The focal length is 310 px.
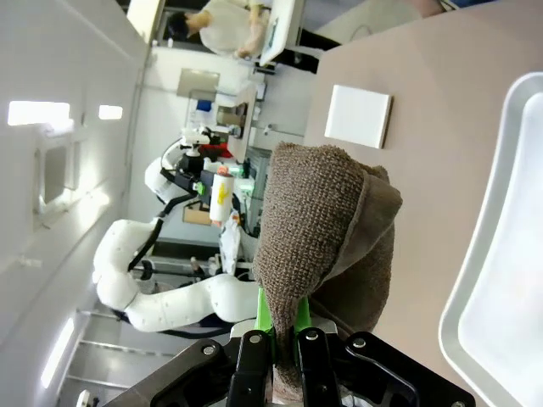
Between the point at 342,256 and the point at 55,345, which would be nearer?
the point at 342,256

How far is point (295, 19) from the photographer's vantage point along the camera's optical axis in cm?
145.3

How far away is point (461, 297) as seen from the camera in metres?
0.32

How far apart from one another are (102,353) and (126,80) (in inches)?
151.14

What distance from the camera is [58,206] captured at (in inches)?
100.41

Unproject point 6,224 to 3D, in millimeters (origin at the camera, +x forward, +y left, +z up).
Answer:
(1634, 1898, -108)

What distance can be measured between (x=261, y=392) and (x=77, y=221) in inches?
147.12

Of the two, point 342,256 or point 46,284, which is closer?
point 342,256

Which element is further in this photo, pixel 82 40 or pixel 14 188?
pixel 82 40

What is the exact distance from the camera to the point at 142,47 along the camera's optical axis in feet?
14.17

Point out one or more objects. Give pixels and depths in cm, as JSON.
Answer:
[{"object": "cloth", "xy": [323, 254], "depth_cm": 11.4}]

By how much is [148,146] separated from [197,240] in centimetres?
174.6

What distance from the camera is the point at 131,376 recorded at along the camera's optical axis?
2920 mm

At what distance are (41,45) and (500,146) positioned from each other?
2703mm

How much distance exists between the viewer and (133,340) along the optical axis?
3433 mm

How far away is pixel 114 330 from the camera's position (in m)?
3.46

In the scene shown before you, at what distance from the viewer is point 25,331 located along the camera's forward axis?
5.991 ft

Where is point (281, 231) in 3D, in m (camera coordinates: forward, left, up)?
(0.120, -0.004, -0.009)
